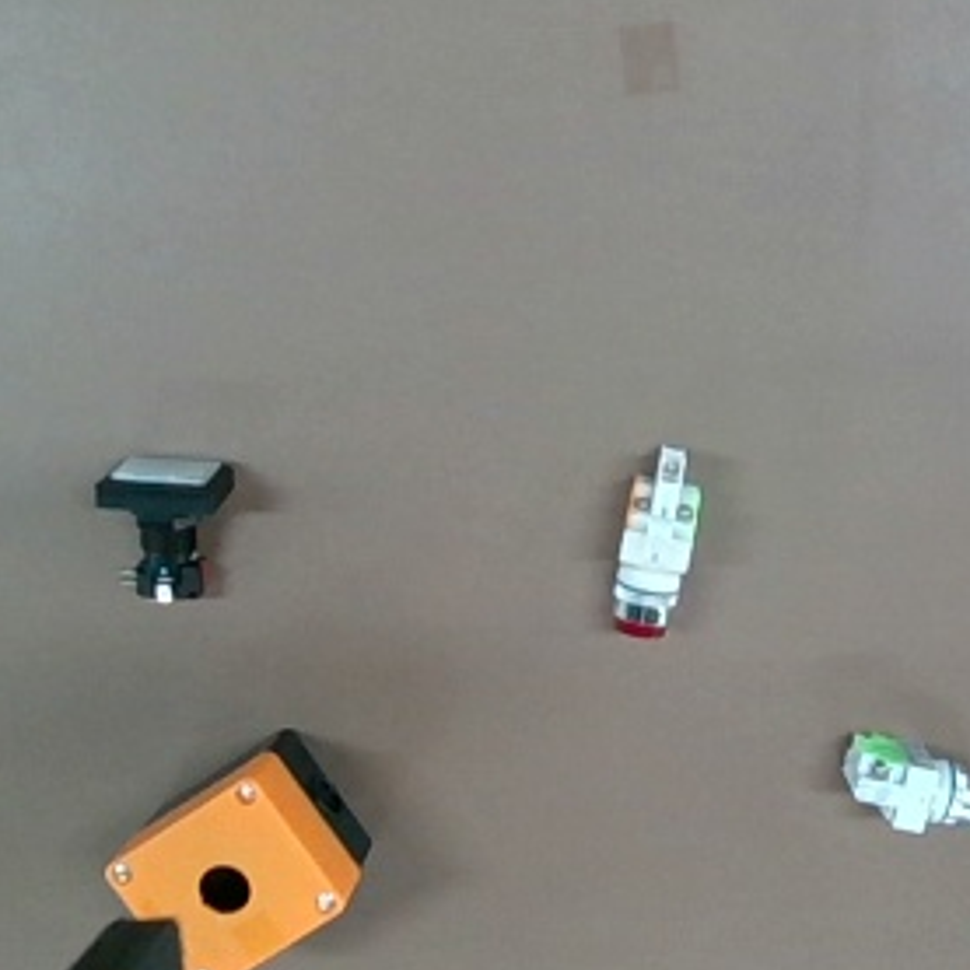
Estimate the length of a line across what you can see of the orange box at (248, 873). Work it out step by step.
Physical size ≈ 7.5 cm
Endpoints: (192, 792), (294, 939)
Apparent size = √((294 − 192)² + (939 − 792)²) = 179 px
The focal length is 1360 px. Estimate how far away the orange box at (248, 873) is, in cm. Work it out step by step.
Distance from the camera = focal length × physical size ÷ apparent size = 1360 × 7.5 ÷ 179 = 57.0 cm
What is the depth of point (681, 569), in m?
0.588
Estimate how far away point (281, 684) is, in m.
0.624
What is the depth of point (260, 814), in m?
0.564
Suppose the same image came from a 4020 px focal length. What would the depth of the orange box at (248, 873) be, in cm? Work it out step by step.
Distance from the camera = focal length × physical size ÷ apparent size = 4020 × 7.5 ÷ 179 = 168.4 cm
